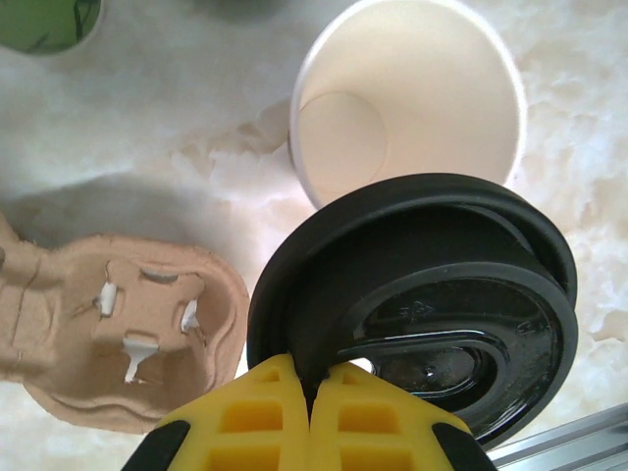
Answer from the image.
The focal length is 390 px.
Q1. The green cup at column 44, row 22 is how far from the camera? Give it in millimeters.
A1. approx. 157 mm

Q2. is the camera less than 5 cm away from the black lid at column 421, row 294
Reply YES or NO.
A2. NO

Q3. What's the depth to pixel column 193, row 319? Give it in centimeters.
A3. approx. 24.3 cm

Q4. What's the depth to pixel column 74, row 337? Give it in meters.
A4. approx. 0.212 m

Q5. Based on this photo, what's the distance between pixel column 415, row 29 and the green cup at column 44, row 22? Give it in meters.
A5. approx. 0.149 m

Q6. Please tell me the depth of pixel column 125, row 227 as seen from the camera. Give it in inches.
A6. approx. 9.0 in

